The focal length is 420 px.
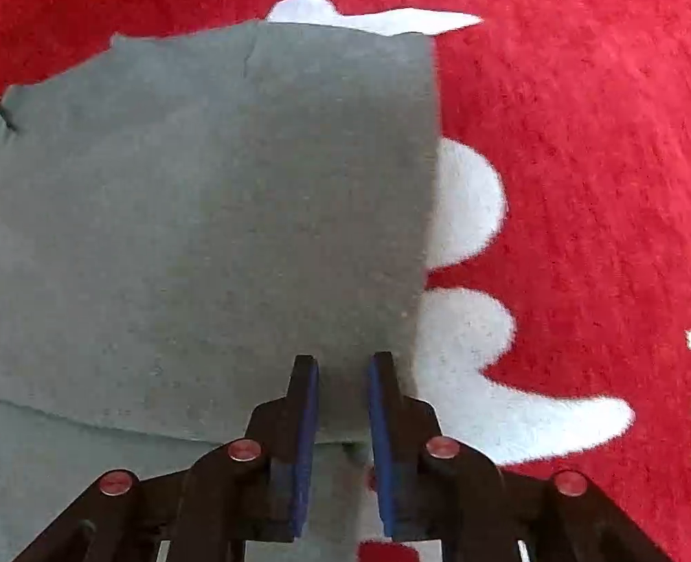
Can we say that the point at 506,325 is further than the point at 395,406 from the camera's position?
Yes

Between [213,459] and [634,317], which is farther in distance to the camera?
[634,317]

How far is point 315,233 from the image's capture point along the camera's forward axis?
0.160 m

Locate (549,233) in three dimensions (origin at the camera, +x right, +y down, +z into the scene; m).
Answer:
(0.082, -0.018, 0.156)

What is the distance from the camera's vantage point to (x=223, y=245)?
16.5cm

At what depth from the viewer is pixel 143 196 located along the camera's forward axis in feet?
0.601

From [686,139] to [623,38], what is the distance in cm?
7.2

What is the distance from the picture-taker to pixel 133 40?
21.6 cm

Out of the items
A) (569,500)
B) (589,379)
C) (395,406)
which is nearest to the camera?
(569,500)

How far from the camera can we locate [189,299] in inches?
6.39

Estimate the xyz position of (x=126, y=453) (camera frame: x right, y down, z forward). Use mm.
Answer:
(-91, 72, 149)

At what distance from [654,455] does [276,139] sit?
21.1 centimetres

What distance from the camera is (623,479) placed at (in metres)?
0.127

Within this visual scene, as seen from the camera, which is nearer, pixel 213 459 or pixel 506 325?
pixel 213 459

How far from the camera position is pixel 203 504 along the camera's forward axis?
6.3 cm

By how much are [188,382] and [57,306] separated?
0.293 ft

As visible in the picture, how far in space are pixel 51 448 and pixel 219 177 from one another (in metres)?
0.156

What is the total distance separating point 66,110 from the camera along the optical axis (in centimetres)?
22.3

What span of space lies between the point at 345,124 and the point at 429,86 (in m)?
0.041

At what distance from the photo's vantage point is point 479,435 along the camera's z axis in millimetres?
140

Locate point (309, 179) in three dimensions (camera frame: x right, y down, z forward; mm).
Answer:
(-15, -41, 167)

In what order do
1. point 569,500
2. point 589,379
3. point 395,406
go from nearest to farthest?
point 569,500, point 395,406, point 589,379

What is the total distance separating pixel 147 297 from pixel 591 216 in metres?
0.192
